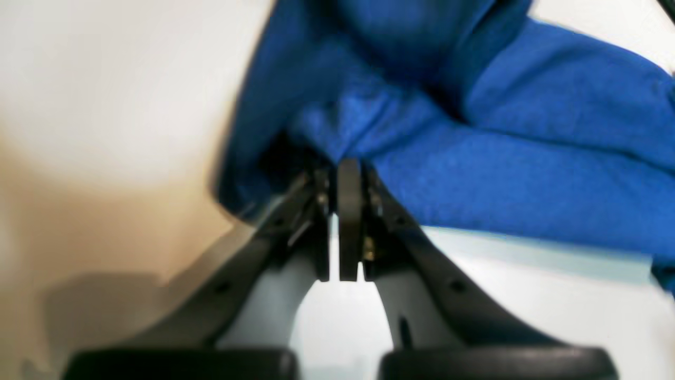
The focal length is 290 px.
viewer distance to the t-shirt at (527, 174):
162 millimetres
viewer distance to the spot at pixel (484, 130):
163 millimetres
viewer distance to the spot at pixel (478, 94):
157 millimetres
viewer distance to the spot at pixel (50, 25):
144 millimetres
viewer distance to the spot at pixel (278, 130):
146 millimetres
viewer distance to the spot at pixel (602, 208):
164 millimetres
